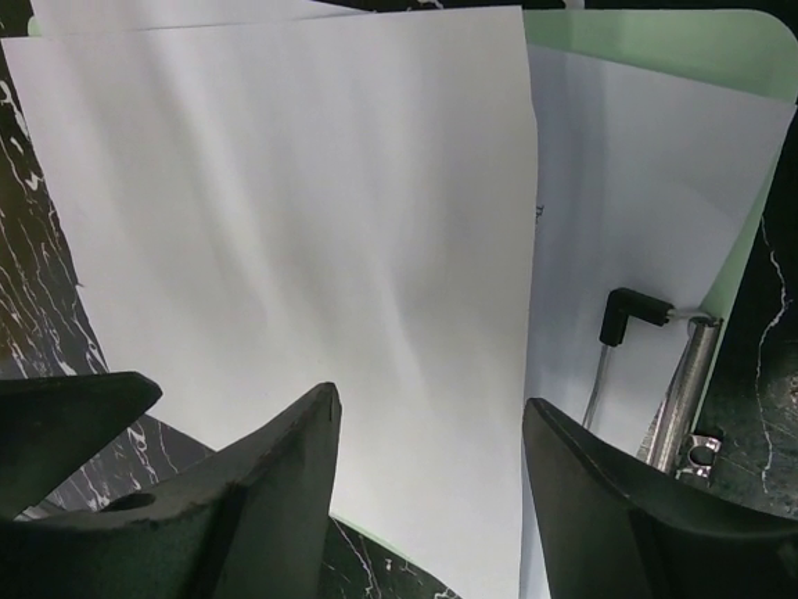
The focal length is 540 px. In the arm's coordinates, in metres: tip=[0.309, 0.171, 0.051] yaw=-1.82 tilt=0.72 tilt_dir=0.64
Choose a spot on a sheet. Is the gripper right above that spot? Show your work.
Sheet: pixel (295, 201)
Spot straight below the gripper: (492, 356)
Error right in the image ≈ -0.082 m
Error up in the image ≈ 0.042 m
Image right, in the arm's axes = (cos(yaw), sin(yaw)) = (cos(-1.82), sin(-1.82)) = (-0.247, -0.969)
Image up, in the arm's axes = (-sin(yaw), cos(yaw)) = (0.969, -0.247)
Move = error right × image right + error up × image up = -0.082 × (-0.247, -0.969) + 0.042 × (0.969, -0.247) = (0.061, 0.069) m
New position = tip + move = (0.309, 0.171) + (0.061, 0.069) = (0.370, 0.240) m
Distance to move = √(0.061² + 0.069²) = 0.092 m
Lined up (within 0.02 m)? 0.092 ≥ 0.02, so no
